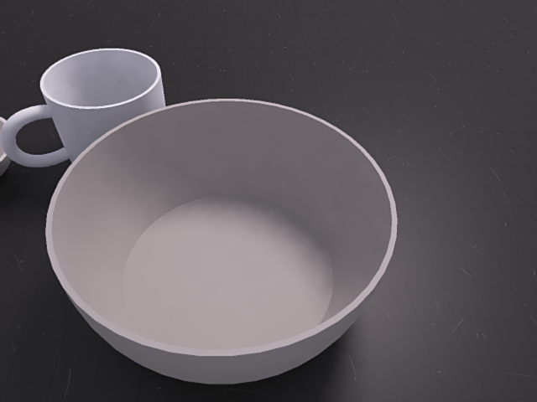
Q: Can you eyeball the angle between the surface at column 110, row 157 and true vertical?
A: around 3 degrees
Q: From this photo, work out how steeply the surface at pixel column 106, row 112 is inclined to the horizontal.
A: around 90 degrees
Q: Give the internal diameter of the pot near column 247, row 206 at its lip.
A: around 18.8 cm
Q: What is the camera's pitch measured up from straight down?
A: around 44 degrees
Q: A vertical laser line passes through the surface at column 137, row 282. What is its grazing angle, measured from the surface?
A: around 90 degrees
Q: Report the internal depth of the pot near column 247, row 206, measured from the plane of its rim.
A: around 7.5 cm
